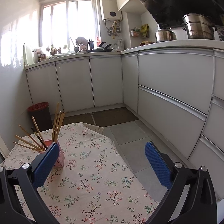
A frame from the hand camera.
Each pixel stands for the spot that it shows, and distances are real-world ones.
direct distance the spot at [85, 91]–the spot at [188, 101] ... 109.3 cm
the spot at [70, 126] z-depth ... 61.1 cm
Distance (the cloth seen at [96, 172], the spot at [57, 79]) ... 110.4 cm
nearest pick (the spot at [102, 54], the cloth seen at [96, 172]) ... the cloth seen at [96, 172]
